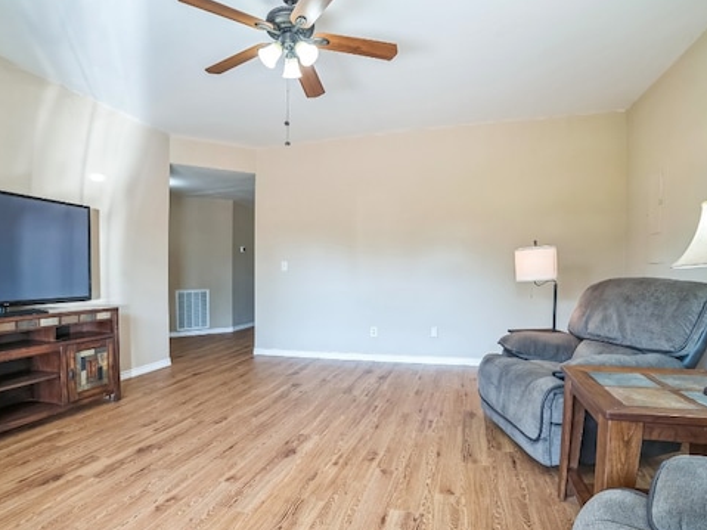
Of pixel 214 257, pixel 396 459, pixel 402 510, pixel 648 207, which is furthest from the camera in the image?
pixel 214 257

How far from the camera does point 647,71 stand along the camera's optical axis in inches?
119

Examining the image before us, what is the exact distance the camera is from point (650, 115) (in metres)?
3.29

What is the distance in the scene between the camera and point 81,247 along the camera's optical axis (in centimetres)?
297

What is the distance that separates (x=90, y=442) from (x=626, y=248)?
464 cm

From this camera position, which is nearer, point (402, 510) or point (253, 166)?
point (402, 510)

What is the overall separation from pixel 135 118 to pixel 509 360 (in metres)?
3.91

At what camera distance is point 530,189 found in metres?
3.98

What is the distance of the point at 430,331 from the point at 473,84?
242 centimetres

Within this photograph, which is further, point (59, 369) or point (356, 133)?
point (356, 133)

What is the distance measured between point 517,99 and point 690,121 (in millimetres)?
1230

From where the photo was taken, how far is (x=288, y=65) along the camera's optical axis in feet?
7.21

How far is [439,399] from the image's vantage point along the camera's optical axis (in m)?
3.08

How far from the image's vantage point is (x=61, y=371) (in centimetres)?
255

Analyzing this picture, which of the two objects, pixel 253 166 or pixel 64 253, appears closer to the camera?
pixel 64 253

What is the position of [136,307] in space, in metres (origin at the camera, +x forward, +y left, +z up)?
(3.66, 2.14, -0.42)

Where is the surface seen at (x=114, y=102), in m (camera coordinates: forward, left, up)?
(3.31, 2.11, 1.42)

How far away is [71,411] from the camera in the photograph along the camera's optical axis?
2718 mm

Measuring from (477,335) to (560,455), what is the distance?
225cm

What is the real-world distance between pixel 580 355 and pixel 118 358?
11.0ft

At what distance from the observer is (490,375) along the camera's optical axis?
96.2 inches

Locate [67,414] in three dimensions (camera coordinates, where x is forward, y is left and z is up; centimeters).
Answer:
(266, 209, -109)

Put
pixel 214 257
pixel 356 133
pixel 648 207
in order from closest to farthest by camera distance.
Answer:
1. pixel 648 207
2. pixel 356 133
3. pixel 214 257
